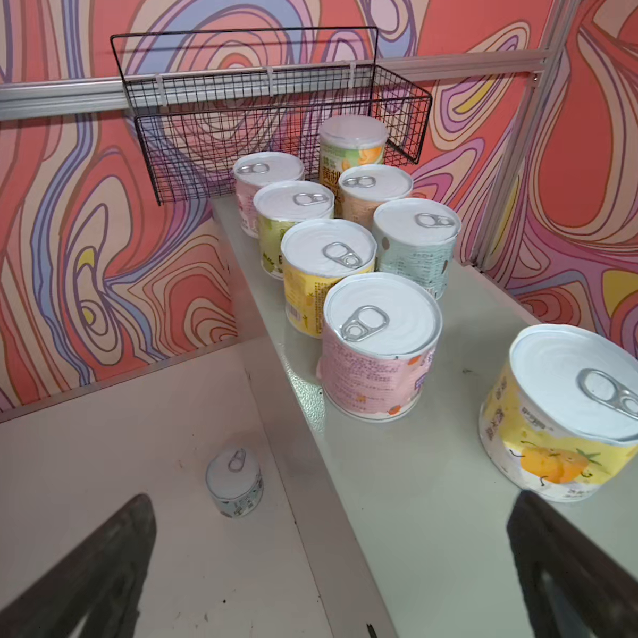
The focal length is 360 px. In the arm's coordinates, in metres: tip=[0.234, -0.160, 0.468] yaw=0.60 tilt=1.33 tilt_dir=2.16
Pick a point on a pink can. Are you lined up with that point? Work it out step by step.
Pink can: at (384, 317)
Going straight down, the gripper lands at: (315, 626)
Gap right in the picture ≈ 0.039 m
Gap up in the picture ≈ 0.132 m
Picture right, in the arm's axes = (cos(yaw), sin(yaw)) = (cos(0.60), sin(0.60)) = (0.825, 0.565)
Picture up, in the arm's axes = (-sin(yaw), cos(yaw)) = (-0.565, 0.825)
Move = gap right × picture right + gap up × picture up = 0.039 × (0.825, 0.565) + 0.132 × (-0.565, 0.825) = (-0.042, 0.131) m
Target = tip + move = (0.234, -0.160) + (-0.042, 0.131) = (0.192, -0.029) m
Length of the move = √((-0.042)² + 0.131²) = 0.138 m
Lined up (within 0.02 m)? 0.138 ≥ 0.02, so no
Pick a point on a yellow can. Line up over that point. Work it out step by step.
Yellow can: at (575, 404)
Going straight down, the gripper lands at: (315, 626)
Gap right in the picture ≈ 0.130 m
Gap up in the picture ≈ 0.071 m
Picture right, in the arm's axes = (cos(yaw), sin(yaw)) = (cos(0.60), sin(0.60)) = (0.825, 0.565)
Picture up, in the arm's axes = (-sin(yaw), cos(yaw)) = (-0.565, 0.825)
Move = gap right × picture right + gap up × picture up = 0.130 × (0.825, 0.565) + 0.071 × (-0.565, 0.825) = (0.067, 0.132) m
Target = tip + move = (0.234, -0.160) + (0.067, 0.132) = (0.301, -0.028) m
Length of the move = √(0.067² + 0.132²) = 0.148 m
Lined up before moving (within 0.02 m)? 0.148 ≥ 0.02, so no
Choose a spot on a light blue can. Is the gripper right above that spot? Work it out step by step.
Light blue can: at (416, 227)
Going straight down, the gripper lands at: (315, 626)
Gap right in the picture ≈ 0.079 m
Gap up in the picture ≈ 0.236 m
Picture right, in the arm's axes = (cos(yaw), sin(yaw)) = (cos(0.60), sin(0.60)) = (0.825, 0.565)
Picture up, in the arm's axes = (-sin(yaw), cos(yaw)) = (-0.565, 0.825)
Move = gap right × picture right + gap up × picture up = 0.079 × (0.825, 0.565) + 0.236 × (-0.565, 0.825) = (-0.068, 0.239) m
Target = tip + move = (0.234, -0.160) + (-0.068, 0.239) = (0.166, 0.079) m
Length of the move = √((-0.068)² + 0.239²) = 0.248 m
Lined up (within 0.02 m)? 0.248 ≥ 0.02, so no
